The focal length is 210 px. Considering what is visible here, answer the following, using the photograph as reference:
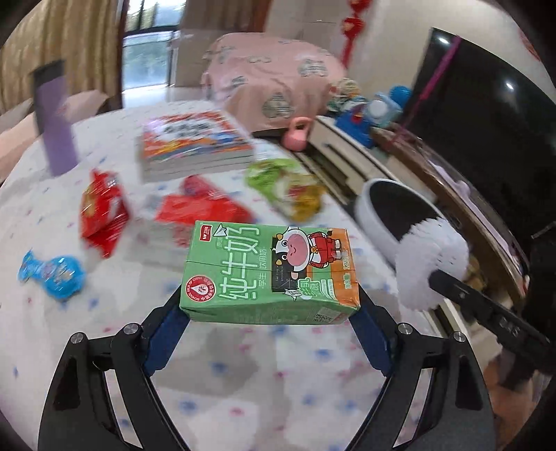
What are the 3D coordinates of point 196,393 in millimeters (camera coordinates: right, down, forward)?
(-51, 118, 112)

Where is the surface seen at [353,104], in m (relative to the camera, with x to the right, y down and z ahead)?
(0.547, -0.781, 1.113)

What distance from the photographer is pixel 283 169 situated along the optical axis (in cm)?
27.6

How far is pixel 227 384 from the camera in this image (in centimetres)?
12.3

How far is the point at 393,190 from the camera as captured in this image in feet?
1.122

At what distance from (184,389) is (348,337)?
0.144 metres

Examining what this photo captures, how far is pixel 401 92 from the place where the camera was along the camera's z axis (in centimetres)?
86.8

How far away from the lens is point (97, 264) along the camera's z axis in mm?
157

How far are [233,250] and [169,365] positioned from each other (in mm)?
109

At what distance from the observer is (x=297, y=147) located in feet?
4.726

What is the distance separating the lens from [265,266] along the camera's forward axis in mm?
96

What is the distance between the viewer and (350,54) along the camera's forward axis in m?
1.099

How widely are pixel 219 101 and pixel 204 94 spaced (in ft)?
3.458

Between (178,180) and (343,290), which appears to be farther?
(178,180)

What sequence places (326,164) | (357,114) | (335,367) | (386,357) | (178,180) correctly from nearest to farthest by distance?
(386,357)
(335,367)
(178,180)
(357,114)
(326,164)

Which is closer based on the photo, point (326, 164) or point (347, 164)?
point (347, 164)

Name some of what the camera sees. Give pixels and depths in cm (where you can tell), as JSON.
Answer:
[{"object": "flowered tablecloth", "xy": [243, 388], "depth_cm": 12.3}, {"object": "blue jelly pack", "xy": [55, 277]}, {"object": "green milk carton", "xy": [267, 270], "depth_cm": 9.5}, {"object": "green pouch", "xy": [285, 184], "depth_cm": 26.6}, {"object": "purple bottle", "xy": [55, 125]}, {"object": "red carton", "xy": [198, 211], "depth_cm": 17.4}]

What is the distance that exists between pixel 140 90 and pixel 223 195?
11.790 ft
